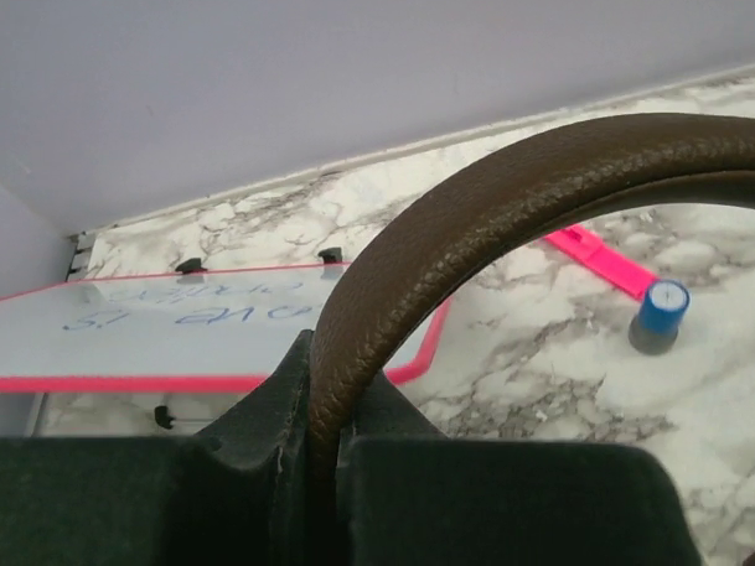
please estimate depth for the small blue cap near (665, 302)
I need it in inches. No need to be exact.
About 14 inches.

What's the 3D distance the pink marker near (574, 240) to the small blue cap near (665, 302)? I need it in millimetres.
They're about 118 millimetres apart.

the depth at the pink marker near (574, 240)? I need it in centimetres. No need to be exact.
Depth: 46 centimetres.

